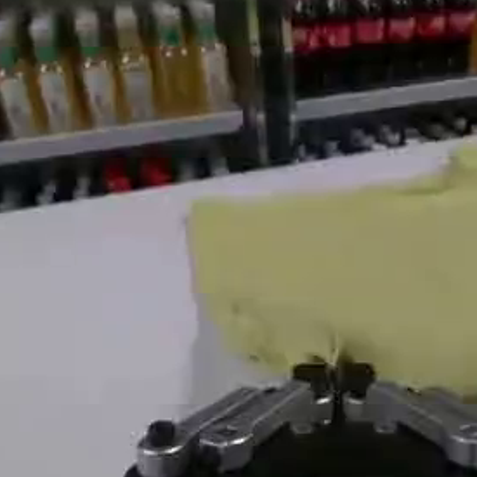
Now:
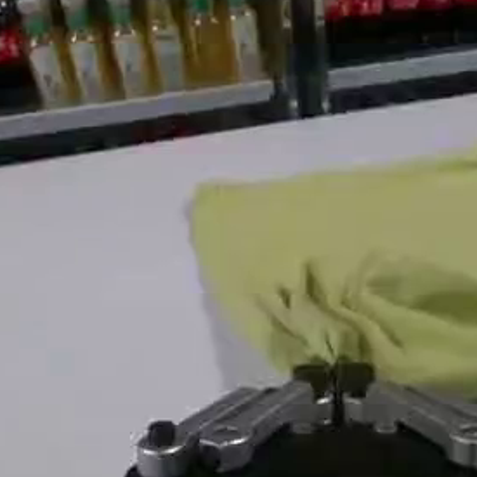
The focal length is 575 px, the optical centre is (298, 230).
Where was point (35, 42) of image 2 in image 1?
[3, 73]
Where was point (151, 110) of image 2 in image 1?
[121, 139]
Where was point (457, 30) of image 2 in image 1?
[420, 63]
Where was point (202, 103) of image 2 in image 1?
[172, 133]
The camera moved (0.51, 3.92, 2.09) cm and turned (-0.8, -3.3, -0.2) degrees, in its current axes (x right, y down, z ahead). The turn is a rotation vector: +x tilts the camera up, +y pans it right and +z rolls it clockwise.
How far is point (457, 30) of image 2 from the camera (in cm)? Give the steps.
Same point in image 1: (420, 63)
Lens distortion: small
Without the rotation = (420, 63) rotated by (0.8, 3.3, 0.2) degrees = (456, 52)
Parallax in y = 52 - 30 = 22 px
Pixels from centre = 52 - 230 = -178 px
Depth = (focal length · move down - pixels from centre · move ahead) / parallax = (575 · 3.92 - (-178) · 2.09) / 22 = (2254 - (-372.02)) / 22 = 2626.02 / 22 = 119.4 cm
